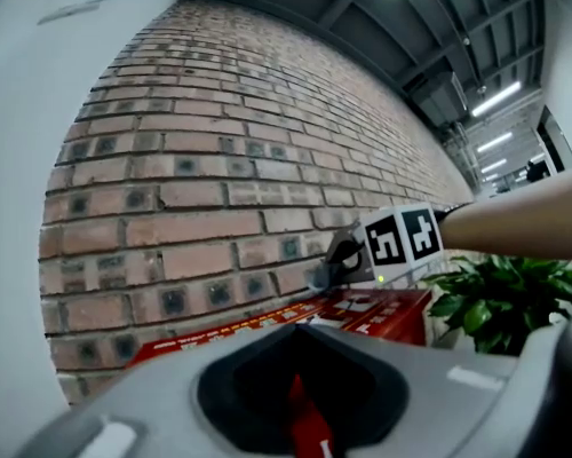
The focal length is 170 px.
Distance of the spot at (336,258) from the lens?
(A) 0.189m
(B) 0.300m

(B) 0.300m

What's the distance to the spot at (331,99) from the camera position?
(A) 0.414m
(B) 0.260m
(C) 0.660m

(C) 0.660m

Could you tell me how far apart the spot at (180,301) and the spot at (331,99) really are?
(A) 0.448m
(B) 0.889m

(B) 0.889m

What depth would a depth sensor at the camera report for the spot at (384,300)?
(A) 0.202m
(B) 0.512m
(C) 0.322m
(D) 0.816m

(A) 0.202m

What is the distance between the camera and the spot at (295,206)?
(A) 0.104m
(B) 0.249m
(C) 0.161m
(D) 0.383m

(D) 0.383m

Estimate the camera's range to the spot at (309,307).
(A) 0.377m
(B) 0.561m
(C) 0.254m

(C) 0.254m

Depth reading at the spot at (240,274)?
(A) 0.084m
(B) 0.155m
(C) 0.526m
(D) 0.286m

(D) 0.286m

